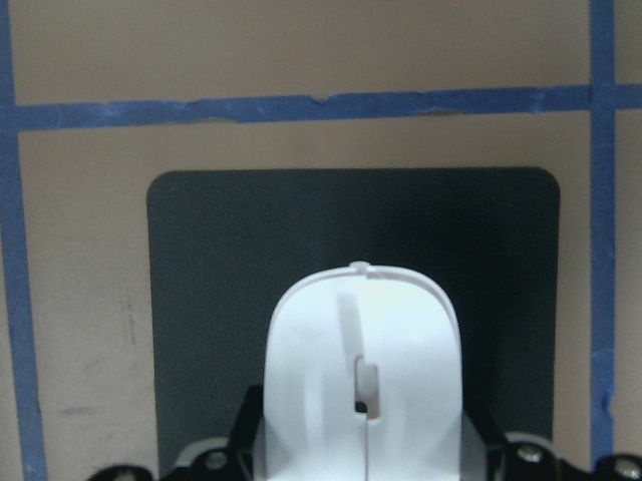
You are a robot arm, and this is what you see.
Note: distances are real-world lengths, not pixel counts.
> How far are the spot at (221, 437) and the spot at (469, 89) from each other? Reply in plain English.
approx 17.2 centimeters
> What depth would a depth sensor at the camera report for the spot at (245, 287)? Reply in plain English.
About 18.9 centimeters.
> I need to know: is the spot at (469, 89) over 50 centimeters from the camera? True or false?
False.
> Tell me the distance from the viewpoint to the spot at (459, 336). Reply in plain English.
Approximately 19.1 centimeters.
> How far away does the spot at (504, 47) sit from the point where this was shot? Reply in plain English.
It's 18.3 centimeters away.
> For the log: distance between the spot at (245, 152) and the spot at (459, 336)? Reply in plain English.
I get 11.4 centimeters.
